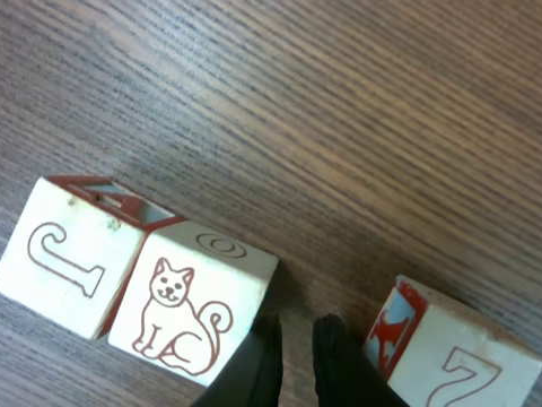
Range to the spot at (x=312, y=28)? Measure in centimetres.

10.9

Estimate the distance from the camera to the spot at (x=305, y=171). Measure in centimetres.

11.1

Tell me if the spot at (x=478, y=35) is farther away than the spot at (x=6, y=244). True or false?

false

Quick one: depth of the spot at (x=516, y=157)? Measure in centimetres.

10.3

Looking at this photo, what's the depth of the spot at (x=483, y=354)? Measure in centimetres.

7.8

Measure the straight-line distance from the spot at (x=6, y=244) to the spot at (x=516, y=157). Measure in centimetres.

16.2

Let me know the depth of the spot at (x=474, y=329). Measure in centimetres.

7.8

